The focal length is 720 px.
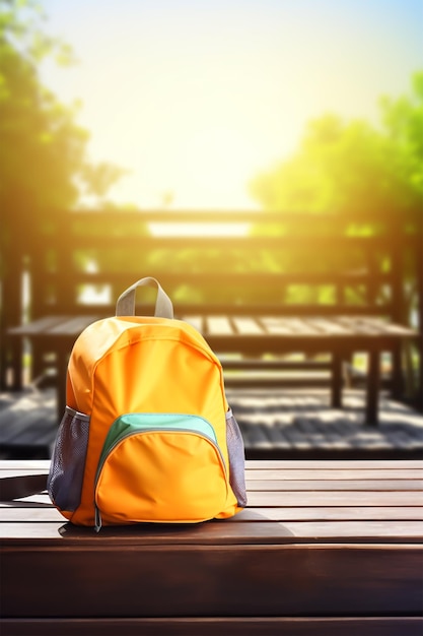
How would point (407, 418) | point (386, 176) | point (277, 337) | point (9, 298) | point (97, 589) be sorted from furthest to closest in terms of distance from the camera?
point (386, 176) > point (9, 298) > point (407, 418) > point (277, 337) > point (97, 589)

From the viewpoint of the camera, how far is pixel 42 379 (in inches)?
225

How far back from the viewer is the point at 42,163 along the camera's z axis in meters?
8.08

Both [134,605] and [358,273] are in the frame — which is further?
[358,273]

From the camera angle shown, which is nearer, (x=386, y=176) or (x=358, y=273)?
(x=358, y=273)

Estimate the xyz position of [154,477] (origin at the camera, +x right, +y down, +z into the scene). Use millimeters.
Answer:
(-108, 303, 1376)

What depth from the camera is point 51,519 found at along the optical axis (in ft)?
4.82

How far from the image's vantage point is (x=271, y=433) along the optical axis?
4.23 meters

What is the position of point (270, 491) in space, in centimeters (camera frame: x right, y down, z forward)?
(14, 40, 168)

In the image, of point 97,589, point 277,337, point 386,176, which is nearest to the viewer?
point 97,589

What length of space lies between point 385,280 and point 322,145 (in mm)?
5781

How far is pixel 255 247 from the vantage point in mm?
5246

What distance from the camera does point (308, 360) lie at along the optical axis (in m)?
6.40

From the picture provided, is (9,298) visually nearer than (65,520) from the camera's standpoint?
No

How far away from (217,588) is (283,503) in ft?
0.98

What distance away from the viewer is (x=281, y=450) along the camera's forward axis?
12.6 ft

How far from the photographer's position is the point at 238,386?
575cm

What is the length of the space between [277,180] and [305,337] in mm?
10487

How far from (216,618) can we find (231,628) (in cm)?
3

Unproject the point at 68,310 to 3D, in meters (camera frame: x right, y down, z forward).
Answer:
(-1.04, -0.06, 5.24)

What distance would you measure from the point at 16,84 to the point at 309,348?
19.3ft

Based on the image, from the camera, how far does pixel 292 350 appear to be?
401 cm

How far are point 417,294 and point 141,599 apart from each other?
14.4 ft
